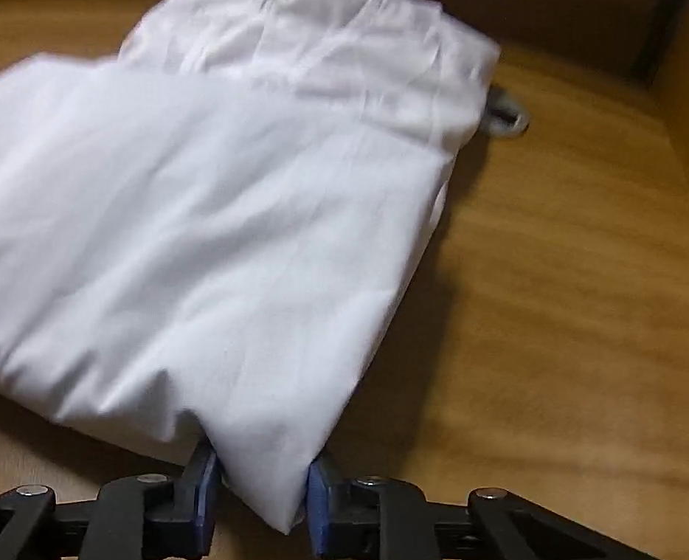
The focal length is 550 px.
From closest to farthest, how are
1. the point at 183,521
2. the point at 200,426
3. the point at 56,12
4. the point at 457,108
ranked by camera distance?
the point at 183,521 → the point at 200,426 → the point at 457,108 → the point at 56,12

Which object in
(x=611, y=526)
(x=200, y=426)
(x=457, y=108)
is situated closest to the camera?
(x=200, y=426)

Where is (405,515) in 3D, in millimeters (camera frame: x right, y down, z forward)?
(11, 38, 83)

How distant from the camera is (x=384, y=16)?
311 millimetres

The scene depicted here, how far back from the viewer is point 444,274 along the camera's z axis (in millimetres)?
261

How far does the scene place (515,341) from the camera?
0.242 metres

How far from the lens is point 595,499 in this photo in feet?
0.645

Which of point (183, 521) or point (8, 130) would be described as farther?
point (8, 130)

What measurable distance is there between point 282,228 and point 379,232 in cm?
3.0

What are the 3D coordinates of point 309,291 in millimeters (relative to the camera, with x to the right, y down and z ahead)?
(-10, 3, 156)

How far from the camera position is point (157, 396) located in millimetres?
134

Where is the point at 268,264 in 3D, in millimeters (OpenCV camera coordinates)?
(-22, -5, 160)

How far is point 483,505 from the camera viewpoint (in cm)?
8.6

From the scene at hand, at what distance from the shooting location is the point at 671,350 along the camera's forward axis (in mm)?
247

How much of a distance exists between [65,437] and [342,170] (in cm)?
14.2

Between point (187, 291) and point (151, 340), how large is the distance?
1.8 centimetres

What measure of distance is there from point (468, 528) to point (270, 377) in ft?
0.231

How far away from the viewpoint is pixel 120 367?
13.8cm

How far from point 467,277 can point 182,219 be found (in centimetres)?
15.0

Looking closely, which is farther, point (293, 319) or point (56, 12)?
point (56, 12)

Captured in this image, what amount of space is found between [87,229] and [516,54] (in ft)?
1.262

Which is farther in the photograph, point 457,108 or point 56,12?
point 56,12

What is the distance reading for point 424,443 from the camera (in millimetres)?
208
